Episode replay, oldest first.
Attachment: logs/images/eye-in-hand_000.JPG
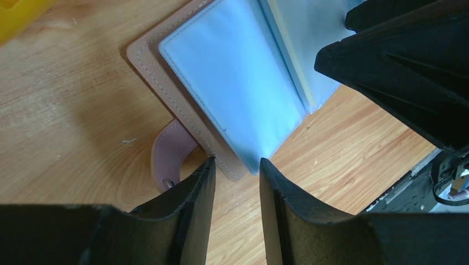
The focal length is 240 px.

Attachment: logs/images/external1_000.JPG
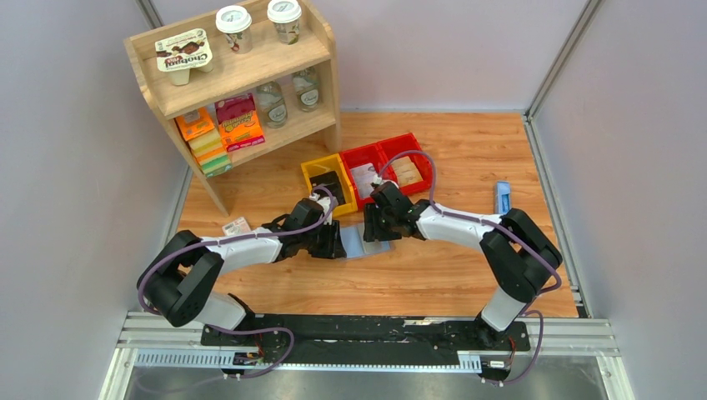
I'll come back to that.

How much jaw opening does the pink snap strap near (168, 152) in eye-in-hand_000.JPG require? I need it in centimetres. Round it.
2 centimetres
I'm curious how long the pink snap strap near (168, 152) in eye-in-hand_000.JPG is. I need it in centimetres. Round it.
3 centimetres
